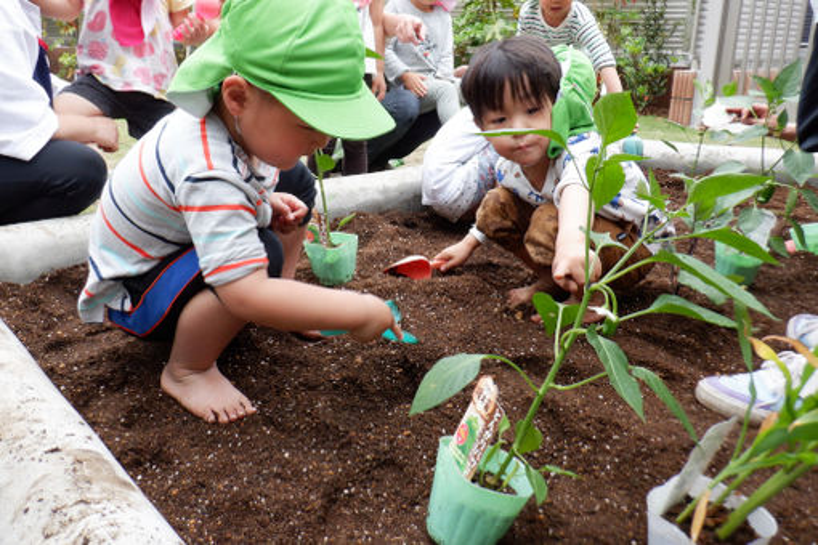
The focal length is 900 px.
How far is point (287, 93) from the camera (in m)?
1.076
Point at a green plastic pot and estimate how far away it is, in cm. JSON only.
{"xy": [334, 258], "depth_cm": 156.1}
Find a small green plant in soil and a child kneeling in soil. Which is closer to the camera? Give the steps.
Small green plant in soil: pixel (603, 334), depth ≈ 91.0 cm
Child kneeling in soil: pixel (544, 170), depth ≈ 154.8 cm
Comparison: 91.0 < 154.8
Answer: small green plant in soil
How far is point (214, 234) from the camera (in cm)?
111.3
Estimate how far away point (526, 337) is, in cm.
141.4
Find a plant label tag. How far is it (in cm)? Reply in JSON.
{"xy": [477, 427], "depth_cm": 92.6}
